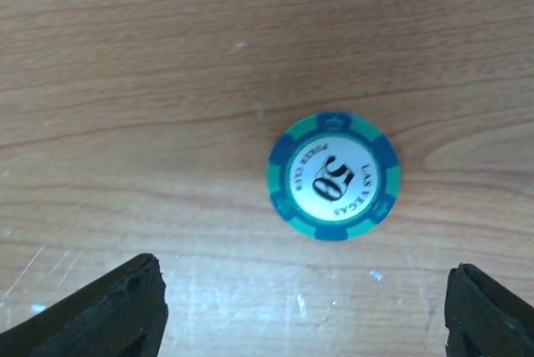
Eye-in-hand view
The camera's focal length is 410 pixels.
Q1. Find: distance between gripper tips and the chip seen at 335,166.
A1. 3.6 cm in a straight line.

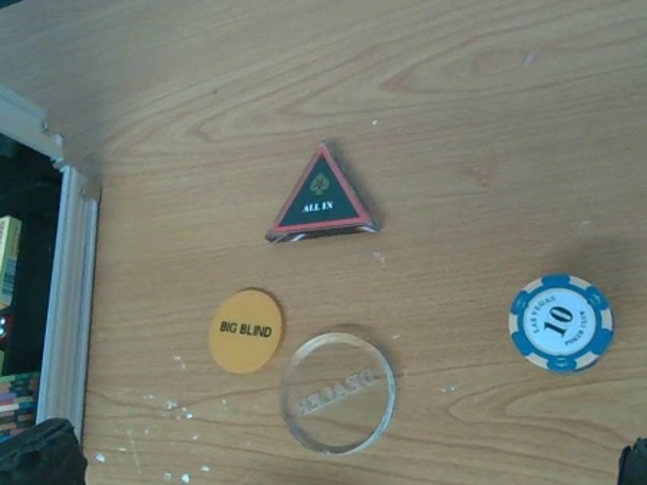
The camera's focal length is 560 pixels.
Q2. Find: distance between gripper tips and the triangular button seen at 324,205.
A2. 23.6 cm in a straight line.

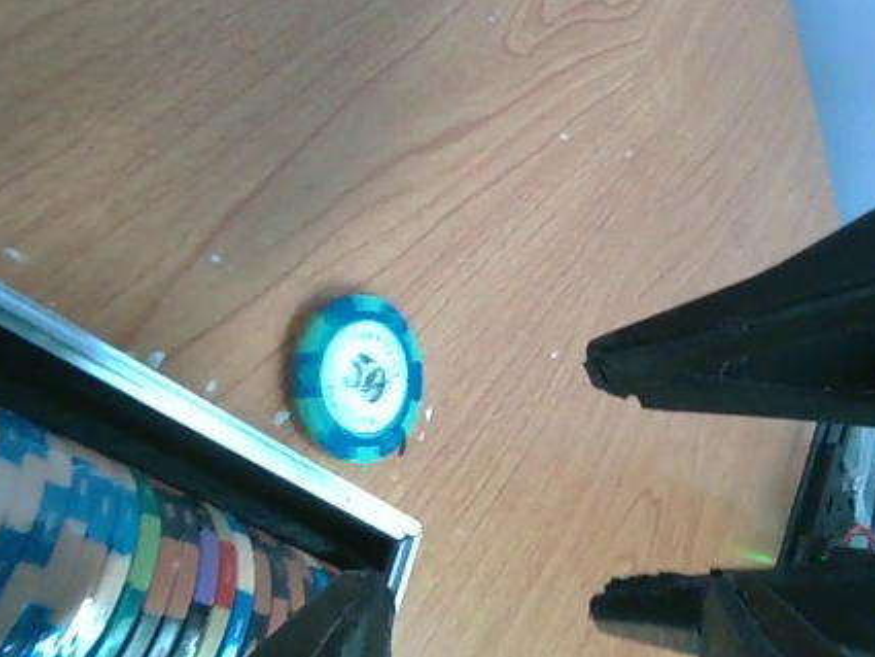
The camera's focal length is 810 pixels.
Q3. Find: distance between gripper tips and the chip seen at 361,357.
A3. 10.6 cm in a straight line.

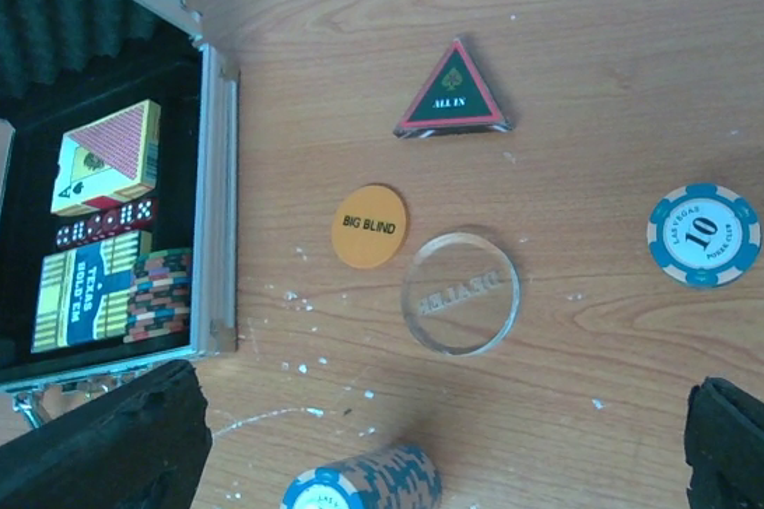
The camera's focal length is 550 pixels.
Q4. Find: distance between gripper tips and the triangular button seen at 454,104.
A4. 22.5 cm in a straight line.

